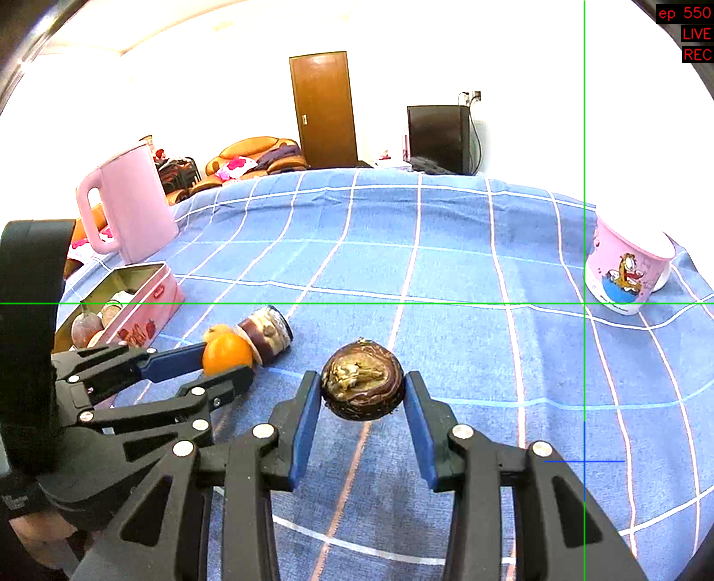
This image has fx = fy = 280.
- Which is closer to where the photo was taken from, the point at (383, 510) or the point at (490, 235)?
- The point at (383, 510)
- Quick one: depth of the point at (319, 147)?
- 374.8 centimetres
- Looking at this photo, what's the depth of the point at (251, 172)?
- 281.8 centimetres
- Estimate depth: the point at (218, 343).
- 16.1 centimetres
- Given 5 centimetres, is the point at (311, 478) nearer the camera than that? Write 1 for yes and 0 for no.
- 0
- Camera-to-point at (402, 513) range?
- 10.3 centimetres
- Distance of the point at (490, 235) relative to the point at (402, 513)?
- 28.9 centimetres
